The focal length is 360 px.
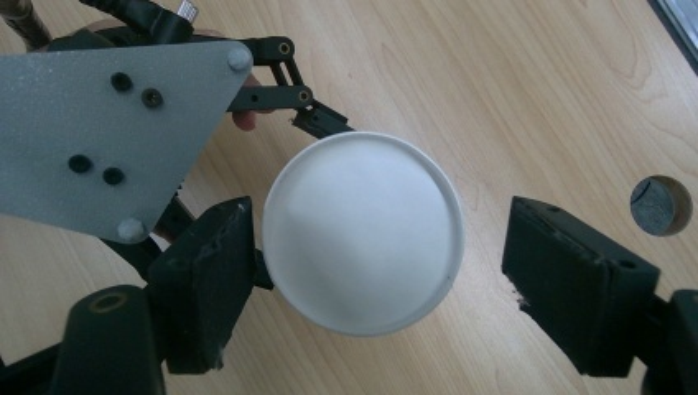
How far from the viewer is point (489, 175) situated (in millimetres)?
287

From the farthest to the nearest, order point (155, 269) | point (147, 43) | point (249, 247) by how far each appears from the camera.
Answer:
1. point (147, 43)
2. point (249, 247)
3. point (155, 269)

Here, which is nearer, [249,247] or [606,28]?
[249,247]

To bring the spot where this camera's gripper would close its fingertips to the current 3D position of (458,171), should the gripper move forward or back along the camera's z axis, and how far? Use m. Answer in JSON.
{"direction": "forward", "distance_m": 0.175}

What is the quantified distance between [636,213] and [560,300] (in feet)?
0.93

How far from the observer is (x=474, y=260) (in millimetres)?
283

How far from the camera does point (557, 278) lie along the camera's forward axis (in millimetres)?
76

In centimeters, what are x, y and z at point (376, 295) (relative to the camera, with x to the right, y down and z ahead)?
(0.7, 2.6, 9.4)

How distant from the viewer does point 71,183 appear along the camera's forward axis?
0.09 m

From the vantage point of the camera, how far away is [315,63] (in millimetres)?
294

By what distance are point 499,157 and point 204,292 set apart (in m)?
0.27

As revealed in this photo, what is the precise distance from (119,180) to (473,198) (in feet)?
0.81

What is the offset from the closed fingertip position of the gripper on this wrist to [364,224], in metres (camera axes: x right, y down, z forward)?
(-0.005, 0.001, -0.017)

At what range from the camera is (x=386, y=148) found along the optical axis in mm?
97

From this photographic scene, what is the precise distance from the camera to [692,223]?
284mm

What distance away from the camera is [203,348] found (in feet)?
0.22

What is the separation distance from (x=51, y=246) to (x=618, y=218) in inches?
17.94

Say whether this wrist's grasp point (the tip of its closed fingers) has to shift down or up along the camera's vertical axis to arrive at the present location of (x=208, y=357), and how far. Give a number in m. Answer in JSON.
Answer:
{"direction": "down", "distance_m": 0.025}

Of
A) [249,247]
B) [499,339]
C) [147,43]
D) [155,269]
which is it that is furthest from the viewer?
[499,339]

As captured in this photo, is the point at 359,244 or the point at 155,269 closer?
the point at 155,269

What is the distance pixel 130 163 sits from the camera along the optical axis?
0.10m

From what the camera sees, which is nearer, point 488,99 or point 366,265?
point 366,265

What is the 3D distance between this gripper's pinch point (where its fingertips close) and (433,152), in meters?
0.19

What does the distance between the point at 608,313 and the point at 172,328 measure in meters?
0.08

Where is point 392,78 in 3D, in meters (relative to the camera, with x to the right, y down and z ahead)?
(0.036, -0.097, 0.293)

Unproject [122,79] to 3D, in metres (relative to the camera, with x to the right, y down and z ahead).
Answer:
(-0.058, -0.030, 0.092)

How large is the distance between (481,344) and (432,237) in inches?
8.92
